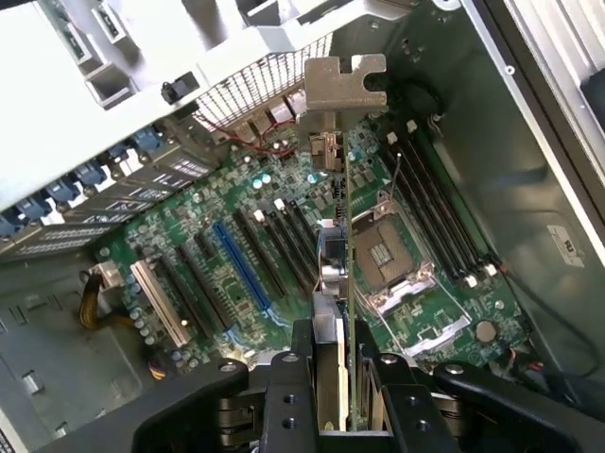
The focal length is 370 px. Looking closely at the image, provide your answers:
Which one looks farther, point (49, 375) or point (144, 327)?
point (144, 327)

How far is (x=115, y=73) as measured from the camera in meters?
0.33

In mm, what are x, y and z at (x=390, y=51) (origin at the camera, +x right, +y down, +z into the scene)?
(63, -126, 260)

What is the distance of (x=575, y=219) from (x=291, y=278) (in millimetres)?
219

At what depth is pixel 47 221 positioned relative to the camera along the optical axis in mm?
235

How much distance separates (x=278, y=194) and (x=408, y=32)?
0.545 ft

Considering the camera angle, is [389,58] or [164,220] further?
[164,220]

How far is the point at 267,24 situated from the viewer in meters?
0.34

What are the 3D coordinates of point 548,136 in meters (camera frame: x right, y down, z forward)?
(0.129, -0.049, 0.192)

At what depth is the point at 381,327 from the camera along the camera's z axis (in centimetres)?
34.4

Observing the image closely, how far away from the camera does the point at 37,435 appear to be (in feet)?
0.70

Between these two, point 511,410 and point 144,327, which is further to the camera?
point 144,327

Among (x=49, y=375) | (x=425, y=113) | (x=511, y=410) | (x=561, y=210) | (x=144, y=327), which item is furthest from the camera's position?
(x=144, y=327)

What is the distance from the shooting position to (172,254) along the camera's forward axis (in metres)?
0.34

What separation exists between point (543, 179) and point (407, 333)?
186 millimetres

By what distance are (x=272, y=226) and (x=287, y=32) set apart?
0.567ft

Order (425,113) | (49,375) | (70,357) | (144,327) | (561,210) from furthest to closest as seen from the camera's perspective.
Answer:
(144,327), (425,113), (70,357), (49,375), (561,210)

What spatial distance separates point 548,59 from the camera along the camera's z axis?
1.155 ft

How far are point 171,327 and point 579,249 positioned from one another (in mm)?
315

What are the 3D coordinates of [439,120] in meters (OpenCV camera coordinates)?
(0.115, -0.093, 0.310)

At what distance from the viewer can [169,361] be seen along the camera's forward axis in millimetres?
338

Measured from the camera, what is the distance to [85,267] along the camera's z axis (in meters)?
0.34

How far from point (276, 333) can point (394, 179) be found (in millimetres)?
179
